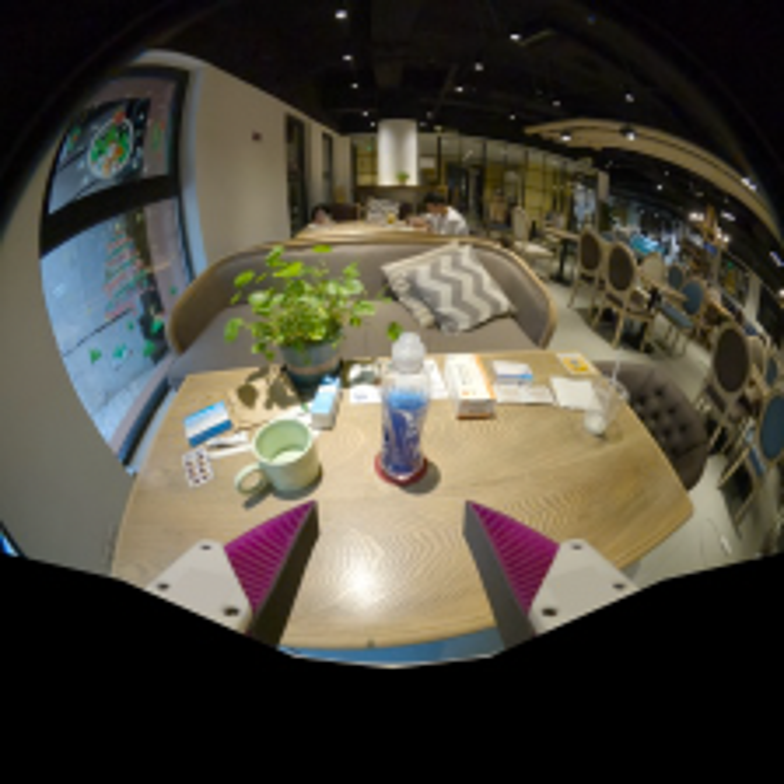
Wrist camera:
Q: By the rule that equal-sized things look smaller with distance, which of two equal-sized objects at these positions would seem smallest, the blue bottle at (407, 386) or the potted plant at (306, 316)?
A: the potted plant
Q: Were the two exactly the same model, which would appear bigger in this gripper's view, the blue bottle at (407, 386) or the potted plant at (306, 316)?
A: the blue bottle
